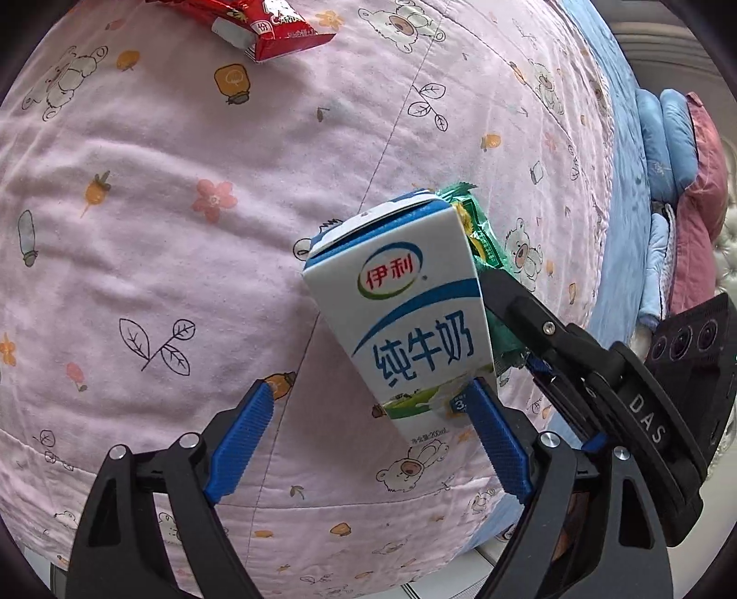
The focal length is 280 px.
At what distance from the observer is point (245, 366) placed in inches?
4.71

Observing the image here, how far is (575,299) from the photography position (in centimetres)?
24.3

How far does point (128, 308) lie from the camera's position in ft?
0.288

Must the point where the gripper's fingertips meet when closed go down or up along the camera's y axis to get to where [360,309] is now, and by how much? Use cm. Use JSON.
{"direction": "up", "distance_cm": 3.4}

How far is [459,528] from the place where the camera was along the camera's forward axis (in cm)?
28.2

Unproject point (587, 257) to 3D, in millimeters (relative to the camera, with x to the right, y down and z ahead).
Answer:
(241, -56, 243)

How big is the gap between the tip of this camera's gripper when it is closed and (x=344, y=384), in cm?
2.0

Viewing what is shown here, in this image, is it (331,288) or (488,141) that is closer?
(331,288)

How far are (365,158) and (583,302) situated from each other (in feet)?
0.950

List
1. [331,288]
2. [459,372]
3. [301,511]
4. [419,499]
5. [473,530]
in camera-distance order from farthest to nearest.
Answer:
[473,530] → [419,499] → [301,511] → [459,372] → [331,288]

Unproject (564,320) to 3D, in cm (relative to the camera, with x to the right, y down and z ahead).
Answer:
(19.8, 1.3, 23.9)

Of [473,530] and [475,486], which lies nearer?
[475,486]

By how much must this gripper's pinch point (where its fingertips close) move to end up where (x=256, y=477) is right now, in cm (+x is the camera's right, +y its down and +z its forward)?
(-6.6, 6.4, 0.4)

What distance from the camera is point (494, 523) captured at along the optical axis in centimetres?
39.3

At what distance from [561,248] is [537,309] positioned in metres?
0.155

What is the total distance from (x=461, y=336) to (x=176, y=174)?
129 millimetres

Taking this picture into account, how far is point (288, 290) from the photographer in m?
0.122

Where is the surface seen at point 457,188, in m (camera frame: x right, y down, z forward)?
(0.049, -0.066, 0.142)

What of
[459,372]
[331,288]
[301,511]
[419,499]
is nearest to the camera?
[331,288]

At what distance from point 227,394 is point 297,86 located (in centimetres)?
14.8

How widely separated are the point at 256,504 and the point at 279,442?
0.058 metres

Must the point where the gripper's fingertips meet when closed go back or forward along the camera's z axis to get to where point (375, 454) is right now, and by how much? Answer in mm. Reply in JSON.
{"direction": "forward", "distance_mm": 37}

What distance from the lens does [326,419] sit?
0.145 m

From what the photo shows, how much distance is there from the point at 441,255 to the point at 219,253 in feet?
0.284

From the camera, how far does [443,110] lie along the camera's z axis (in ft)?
0.433

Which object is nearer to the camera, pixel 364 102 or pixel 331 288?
pixel 331 288

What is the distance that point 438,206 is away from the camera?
3.09 inches
